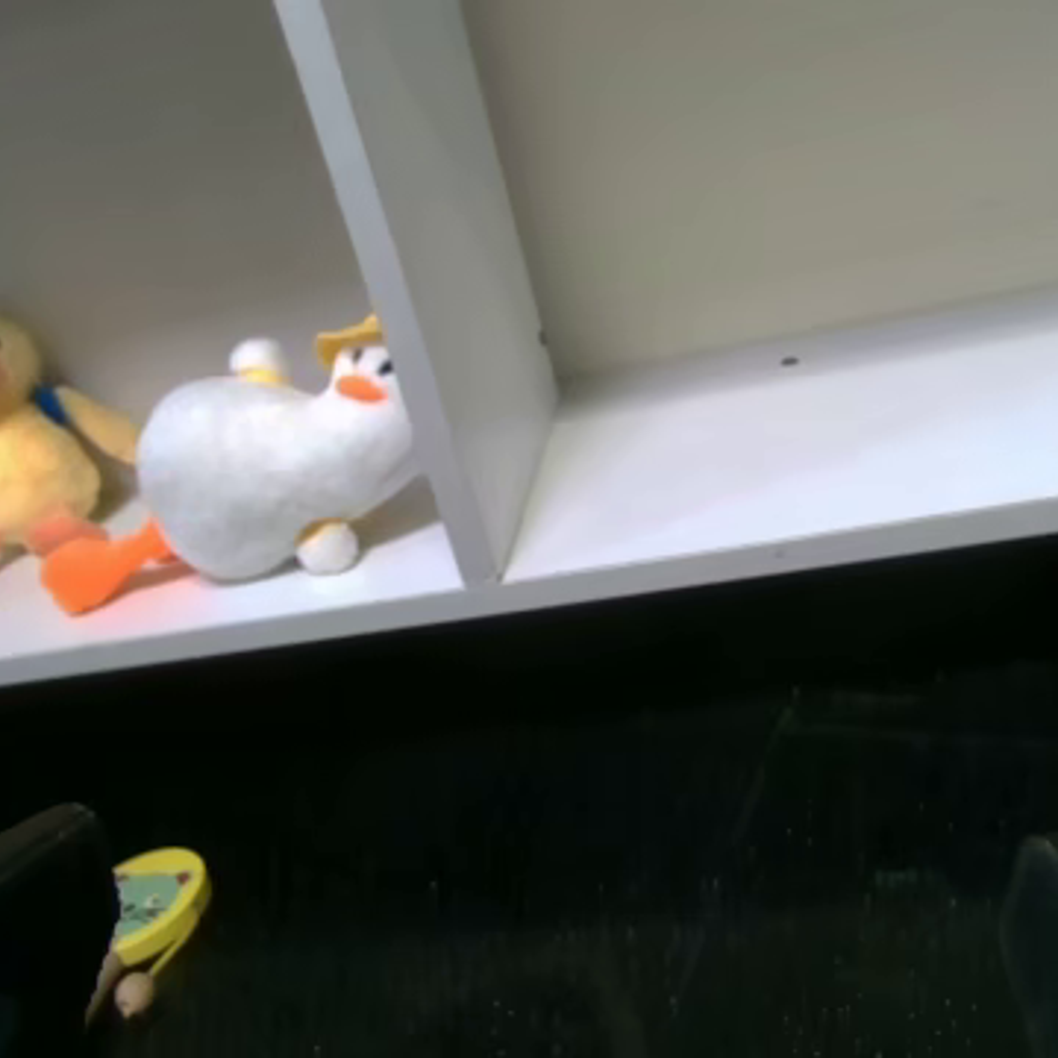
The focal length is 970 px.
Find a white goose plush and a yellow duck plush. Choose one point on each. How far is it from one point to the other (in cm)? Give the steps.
White goose plush: pixel (271, 459), depth ≈ 34.0 cm
Yellow duck plush: pixel (4, 456), depth ≈ 43.7 cm
Difference in the image plane ≈ 15.3 cm
Depth difference = 43.7 - 34.0 = 9.7 cm
Distance = sqrt(difference in the image plane^2 + depth difference^2) = sqrt(15.3^2 + 9.7^2) = 18.1 cm
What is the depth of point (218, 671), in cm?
49.1
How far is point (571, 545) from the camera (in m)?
0.34
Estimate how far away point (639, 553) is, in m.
0.32
